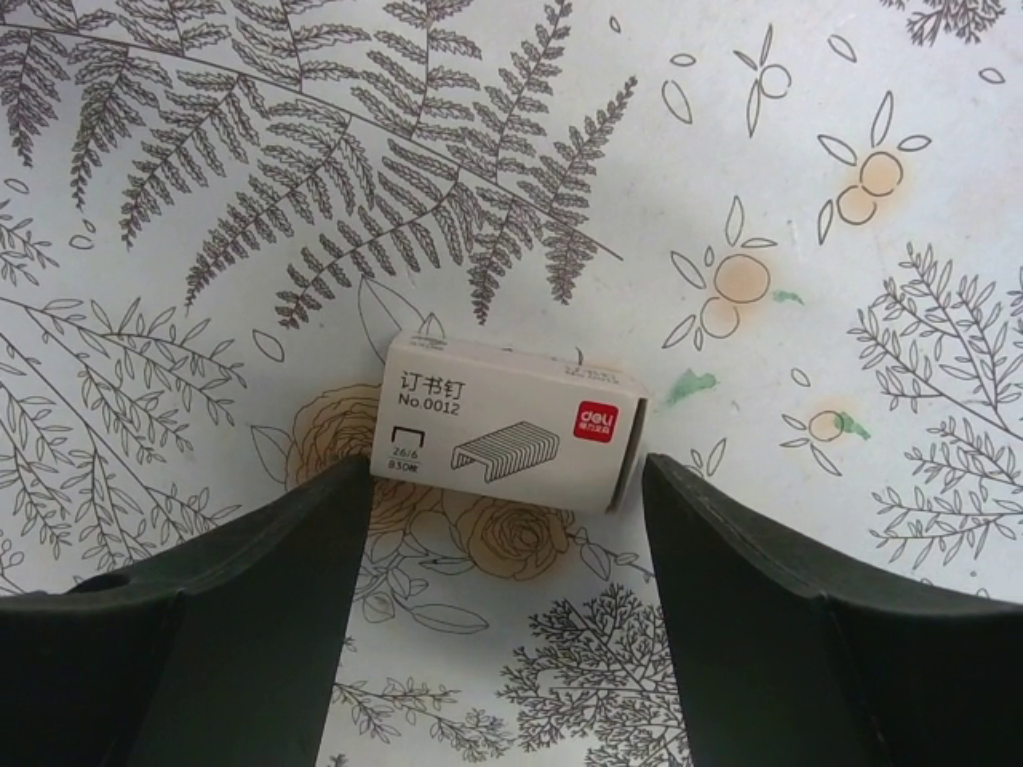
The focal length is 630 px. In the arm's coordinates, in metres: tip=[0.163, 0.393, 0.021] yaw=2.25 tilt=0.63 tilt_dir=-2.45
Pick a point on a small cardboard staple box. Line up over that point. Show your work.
Small cardboard staple box: at (481, 419)
Where the gripper would land: (506, 471)
Offset right in the picture ≈ -0.005 m
Offset up in the picture ≈ 0.016 m
Picture right, in the arm's axes = (cos(yaw), sin(yaw)) = (cos(2.25), sin(2.25)) = (-0.628, 0.778)
Picture up, in the arm's axes = (-sin(yaw), cos(yaw)) = (-0.778, -0.628)
Move = offset right · picture right + offset up · picture up = -0.005 · (-0.628, 0.778) + 0.016 · (-0.778, -0.628) = (-0.009, -0.014) m
Goal = tip + move = (0.163, 0.393) + (-0.009, -0.014) = (0.154, 0.379) m
Length of the move = √((-0.009)² + (-0.014)²) = 0.017 m
Lined up before the move (within 0.02 m)? 0.017 < 0.02, so yes
